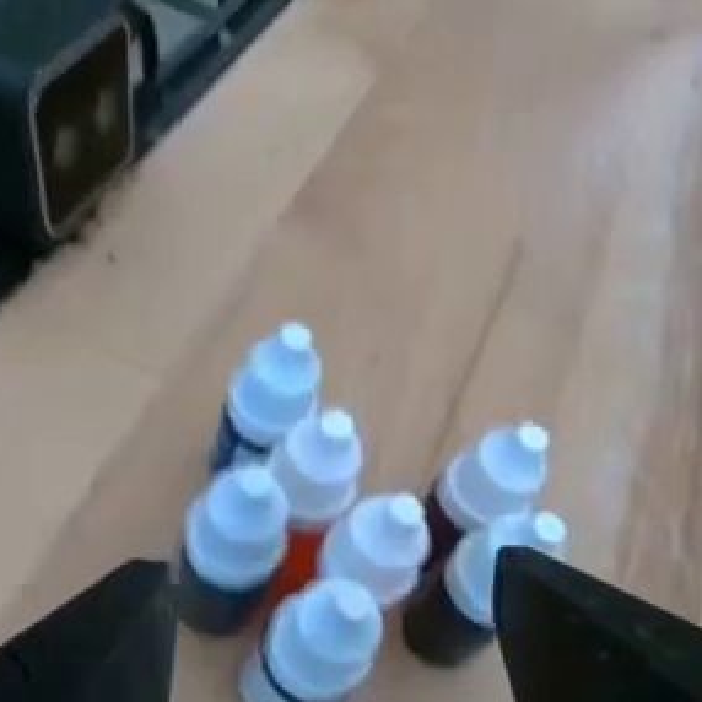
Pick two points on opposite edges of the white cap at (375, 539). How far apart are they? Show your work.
True span: about 1.6 cm
Edge pixels: (340, 520), (420, 564)
Span in pixels = sqrt((420 - 340)^2 + (564 - 520)^2) = 91 px
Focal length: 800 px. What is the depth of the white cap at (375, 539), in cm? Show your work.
Distance = focal length * true span / span in pixels = 800 * 1.6 / 91 = 14.1 cm
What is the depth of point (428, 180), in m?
0.258
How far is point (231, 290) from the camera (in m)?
0.215
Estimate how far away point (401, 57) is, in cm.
29.4
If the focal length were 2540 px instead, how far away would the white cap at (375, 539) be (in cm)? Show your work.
Distance = focal length * true span / span in pixels = 2540 * 1.6 / 91 = 44.7 cm
